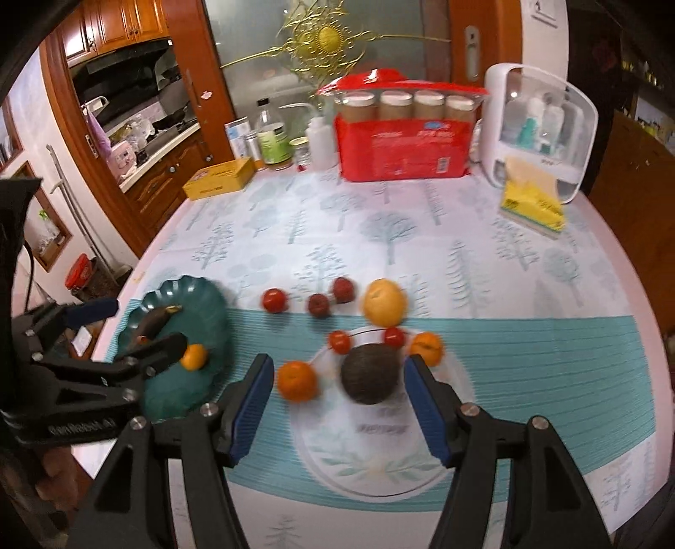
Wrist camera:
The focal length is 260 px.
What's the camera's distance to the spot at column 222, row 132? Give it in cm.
60.6
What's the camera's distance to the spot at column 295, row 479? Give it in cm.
21.2
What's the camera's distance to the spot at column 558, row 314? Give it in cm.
27.3
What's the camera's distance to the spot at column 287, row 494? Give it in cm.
20.3
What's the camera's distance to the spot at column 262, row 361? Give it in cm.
10.9
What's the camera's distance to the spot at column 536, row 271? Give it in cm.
32.3
